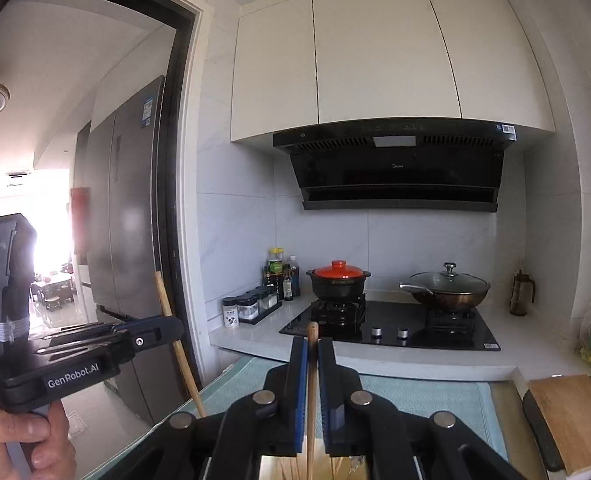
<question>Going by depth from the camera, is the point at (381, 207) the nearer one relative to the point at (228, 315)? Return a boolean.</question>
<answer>false</answer>
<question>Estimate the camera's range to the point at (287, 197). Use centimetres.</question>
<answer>around 139 centimetres</answer>
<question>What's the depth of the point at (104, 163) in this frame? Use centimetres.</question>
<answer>around 112 centimetres</answer>
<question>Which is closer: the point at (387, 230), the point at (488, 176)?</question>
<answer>the point at (488, 176)</answer>
